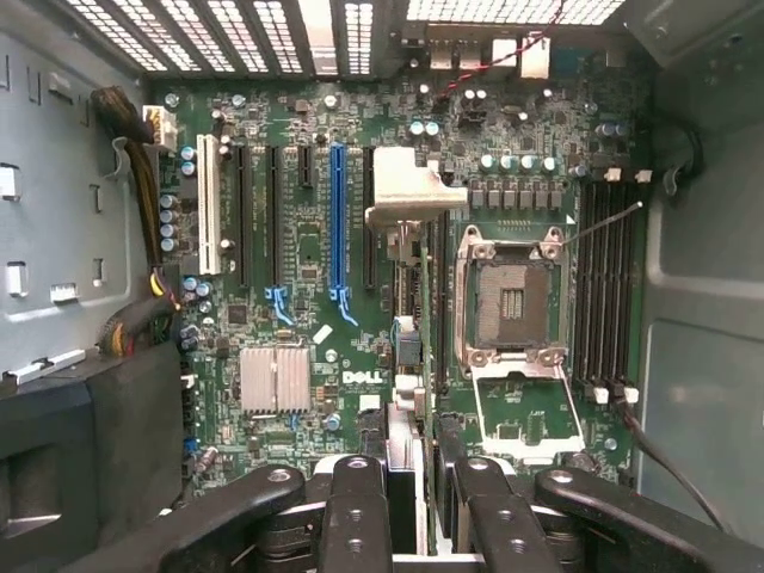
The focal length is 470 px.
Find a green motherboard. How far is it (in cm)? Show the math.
Position in the image: (510, 146)
Edge pixels: (183, 276), (641, 263)
Apparent size = sqrt((641 - 183)**2 + (276 - 263)**2) = 458 px
Real size ~ 30.5 cm
Distance from the camera = focal length * real size / apparent size = 470 * 30.5 / 458 = 31.3 cm
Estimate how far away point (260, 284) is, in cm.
30.7
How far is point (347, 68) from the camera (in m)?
0.28
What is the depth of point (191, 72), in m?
0.28
